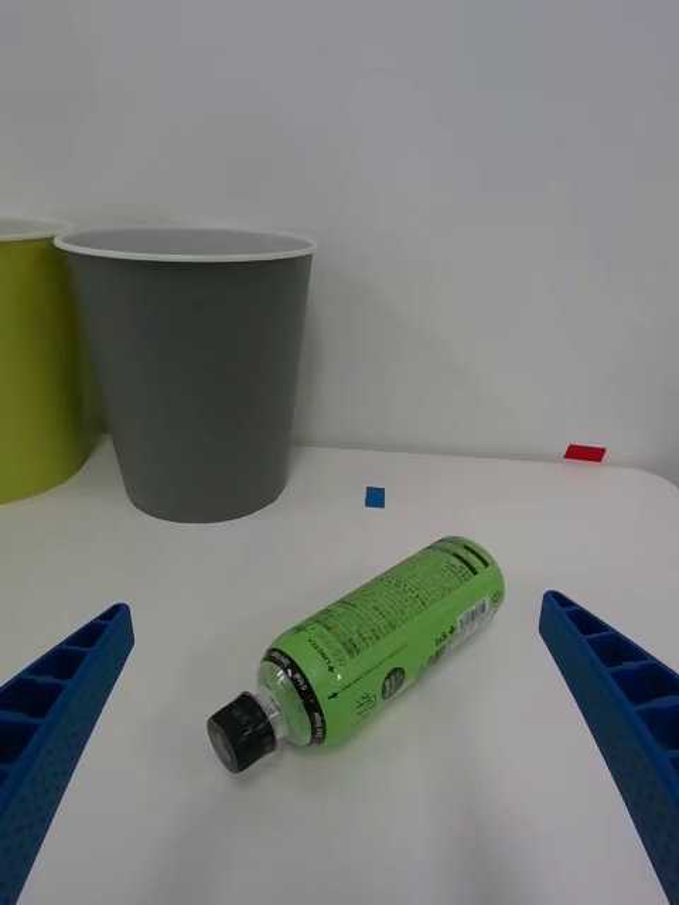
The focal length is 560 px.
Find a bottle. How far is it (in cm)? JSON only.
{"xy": [371, 649], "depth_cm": 29.8}
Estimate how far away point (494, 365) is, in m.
0.60
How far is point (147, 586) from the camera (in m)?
0.42
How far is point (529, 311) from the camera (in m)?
0.57
